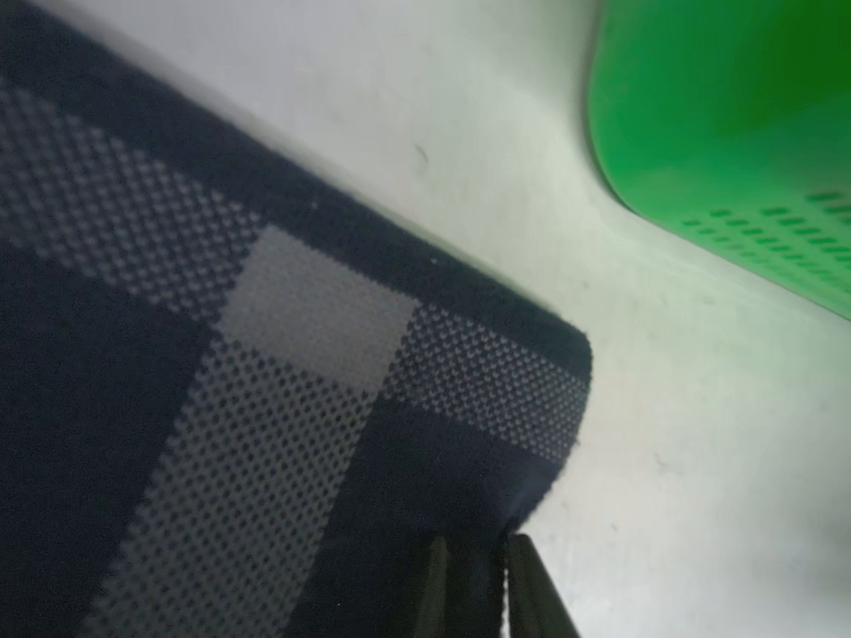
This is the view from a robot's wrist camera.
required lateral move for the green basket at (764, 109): right
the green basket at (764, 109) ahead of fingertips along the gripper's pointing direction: 0.018 m
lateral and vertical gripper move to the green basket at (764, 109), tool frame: 0.062 m to the right; 0.093 m up
